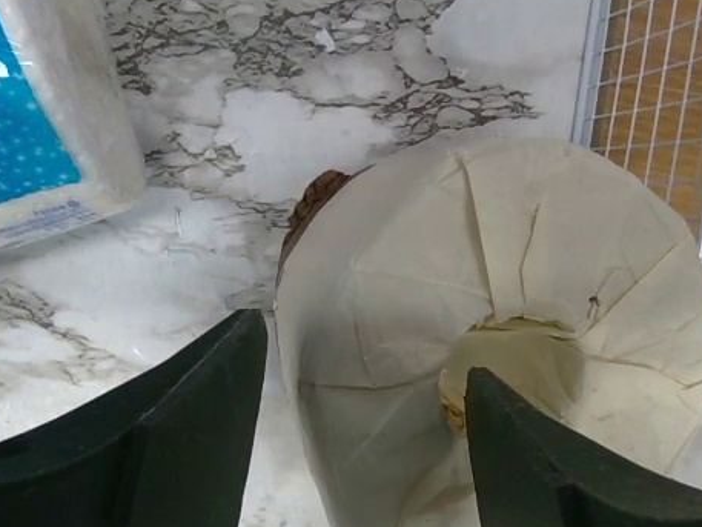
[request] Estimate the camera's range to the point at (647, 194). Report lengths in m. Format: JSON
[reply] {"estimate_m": 0.141}
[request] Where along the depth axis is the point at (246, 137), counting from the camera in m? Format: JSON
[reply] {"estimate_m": 0.232}
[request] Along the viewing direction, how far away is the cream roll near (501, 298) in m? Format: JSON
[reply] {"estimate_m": 0.135}
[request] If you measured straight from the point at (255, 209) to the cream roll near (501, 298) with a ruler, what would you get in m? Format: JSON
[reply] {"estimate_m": 0.127}
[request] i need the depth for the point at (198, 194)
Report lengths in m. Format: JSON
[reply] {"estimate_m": 0.232}
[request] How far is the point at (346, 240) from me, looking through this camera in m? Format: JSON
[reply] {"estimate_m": 0.136}
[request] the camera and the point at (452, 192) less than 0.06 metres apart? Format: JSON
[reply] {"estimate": false}
